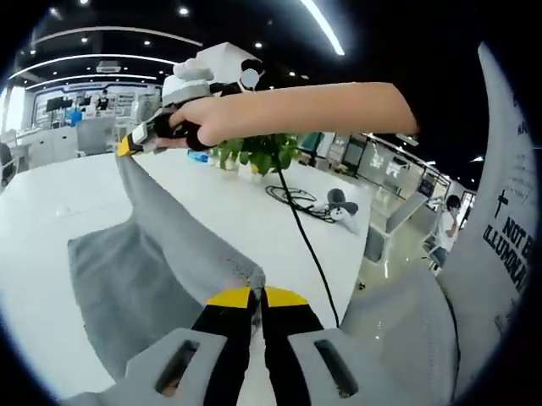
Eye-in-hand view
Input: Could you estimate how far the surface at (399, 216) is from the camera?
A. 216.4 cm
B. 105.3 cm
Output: B
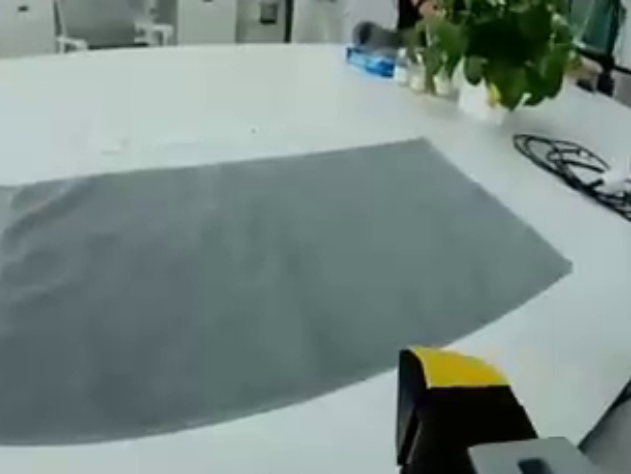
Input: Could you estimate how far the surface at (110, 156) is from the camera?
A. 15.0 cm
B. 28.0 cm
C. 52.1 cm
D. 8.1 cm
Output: C
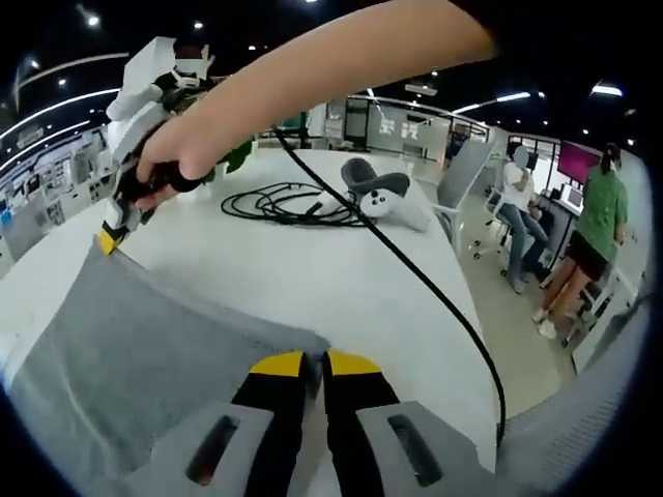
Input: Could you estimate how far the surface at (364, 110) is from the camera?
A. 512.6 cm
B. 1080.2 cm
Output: A
